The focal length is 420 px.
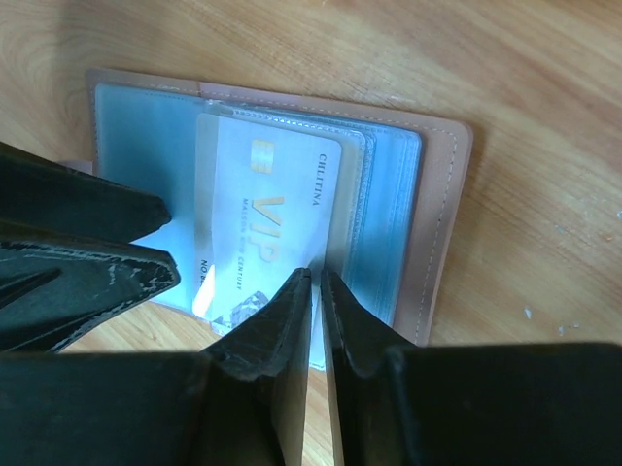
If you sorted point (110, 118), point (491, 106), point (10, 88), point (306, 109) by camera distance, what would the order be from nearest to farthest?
point (491, 106), point (306, 109), point (110, 118), point (10, 88)

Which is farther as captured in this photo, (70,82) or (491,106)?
(70,82)

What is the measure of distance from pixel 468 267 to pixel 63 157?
192 millimetres

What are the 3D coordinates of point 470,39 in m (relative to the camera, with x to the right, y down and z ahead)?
(0.046, -0.056, 0.117)

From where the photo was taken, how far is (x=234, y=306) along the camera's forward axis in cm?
17.0

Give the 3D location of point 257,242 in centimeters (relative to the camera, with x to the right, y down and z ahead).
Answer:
(-2.0, 0.3, 15.6)

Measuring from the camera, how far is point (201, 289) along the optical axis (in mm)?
175

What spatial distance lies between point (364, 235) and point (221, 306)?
0.071 metres

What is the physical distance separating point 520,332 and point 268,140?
10.6 centimetres

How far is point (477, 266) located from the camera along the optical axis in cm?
13.5

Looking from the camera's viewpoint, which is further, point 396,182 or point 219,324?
point 219,324

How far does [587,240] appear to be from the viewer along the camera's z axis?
119 millimetres

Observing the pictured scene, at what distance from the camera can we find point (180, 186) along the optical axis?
0.555 ft

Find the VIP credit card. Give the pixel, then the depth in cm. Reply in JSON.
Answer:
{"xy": [268, 218], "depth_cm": 15.1}

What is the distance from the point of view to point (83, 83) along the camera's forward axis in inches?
7.32

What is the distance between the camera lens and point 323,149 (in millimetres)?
136

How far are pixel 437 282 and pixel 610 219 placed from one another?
5.3 cm

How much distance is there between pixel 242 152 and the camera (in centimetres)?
14.8
